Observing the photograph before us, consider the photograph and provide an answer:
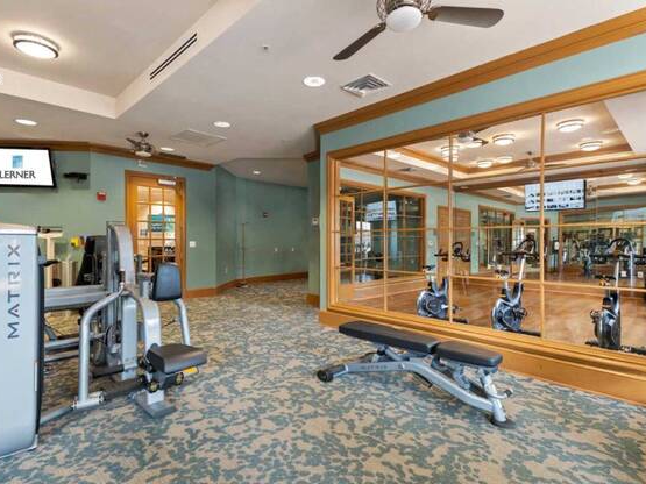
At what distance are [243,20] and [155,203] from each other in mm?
5003

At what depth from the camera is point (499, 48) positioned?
9.44ft

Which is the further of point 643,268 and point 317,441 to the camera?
point 643,268

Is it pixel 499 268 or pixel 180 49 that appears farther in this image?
pixel 499 268

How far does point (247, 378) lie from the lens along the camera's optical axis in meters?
3.00

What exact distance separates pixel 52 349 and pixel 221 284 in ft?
14.9

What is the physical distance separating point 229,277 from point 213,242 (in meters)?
1.21

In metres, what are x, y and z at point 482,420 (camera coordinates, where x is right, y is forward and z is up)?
(1.08, 2.28, -1.21)

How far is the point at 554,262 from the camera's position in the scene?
6.12 m

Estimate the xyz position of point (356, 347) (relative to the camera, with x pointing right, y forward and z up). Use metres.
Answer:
(0.39, 3.85, -1.20)

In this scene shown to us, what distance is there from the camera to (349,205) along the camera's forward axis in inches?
252

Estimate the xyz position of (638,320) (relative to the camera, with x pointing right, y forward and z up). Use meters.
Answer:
(4.81, 5.11, -1.20)

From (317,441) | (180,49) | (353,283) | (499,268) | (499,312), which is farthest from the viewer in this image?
(353,283)

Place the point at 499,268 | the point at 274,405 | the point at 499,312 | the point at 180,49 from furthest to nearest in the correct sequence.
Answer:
the point at 499,268 → the point at 499,312 → the point at 180,49 → the point at 274,405

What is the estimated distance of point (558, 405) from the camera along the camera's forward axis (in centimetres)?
249

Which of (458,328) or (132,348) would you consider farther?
(458,328)

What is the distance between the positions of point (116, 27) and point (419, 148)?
194 inches

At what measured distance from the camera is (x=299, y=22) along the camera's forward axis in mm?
2559

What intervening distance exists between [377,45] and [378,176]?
13.6 ft

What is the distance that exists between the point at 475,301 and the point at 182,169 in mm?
6414

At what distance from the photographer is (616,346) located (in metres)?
3.26

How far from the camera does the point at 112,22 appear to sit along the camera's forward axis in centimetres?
291

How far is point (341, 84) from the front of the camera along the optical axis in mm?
3549
